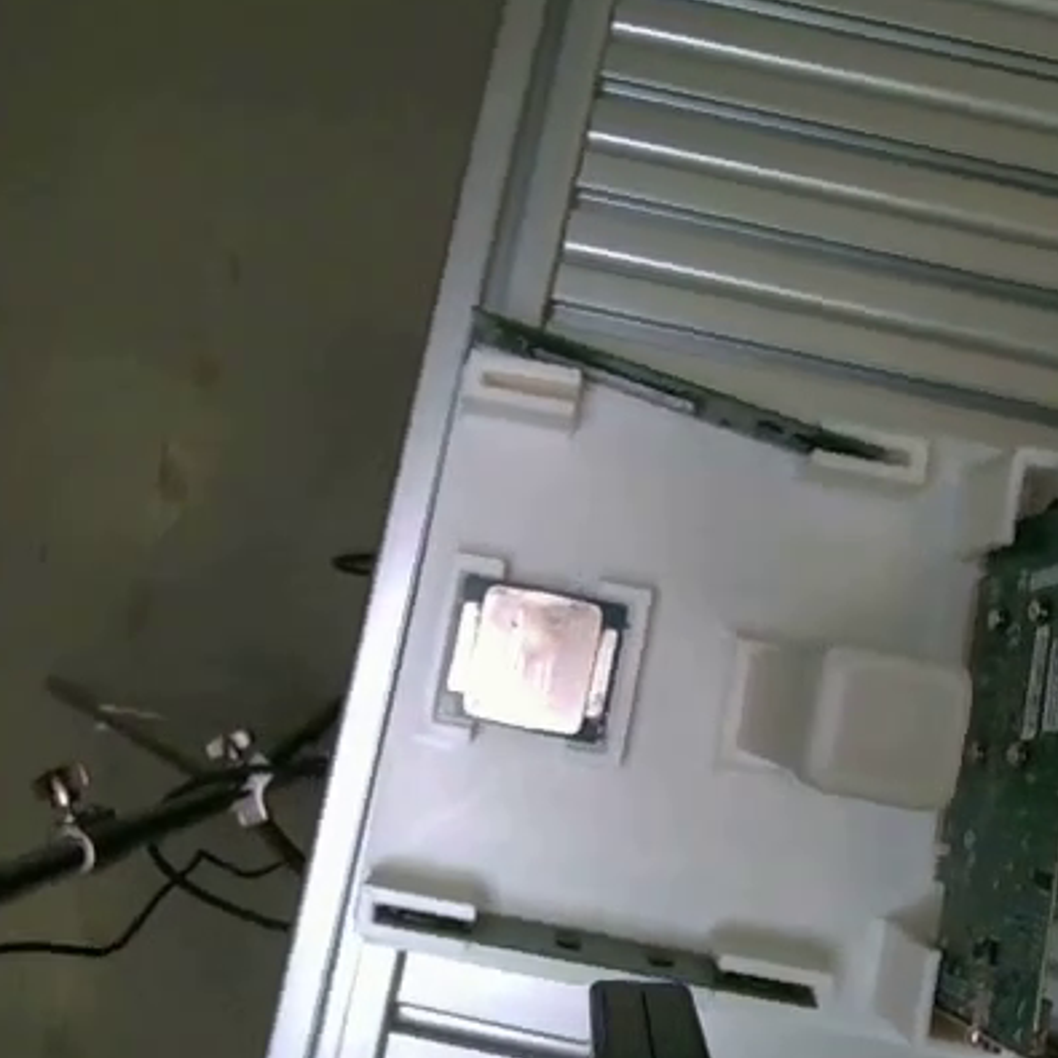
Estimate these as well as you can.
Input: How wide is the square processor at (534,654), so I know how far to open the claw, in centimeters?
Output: 5.3 cm
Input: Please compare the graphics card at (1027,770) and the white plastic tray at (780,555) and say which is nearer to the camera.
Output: The graphics card
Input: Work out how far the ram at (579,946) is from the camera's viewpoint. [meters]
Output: 0.325 m
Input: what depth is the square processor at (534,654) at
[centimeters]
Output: 32.8 cm
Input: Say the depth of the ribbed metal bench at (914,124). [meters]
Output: 0.362 m
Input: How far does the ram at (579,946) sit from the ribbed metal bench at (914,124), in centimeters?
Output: 29.8 cm
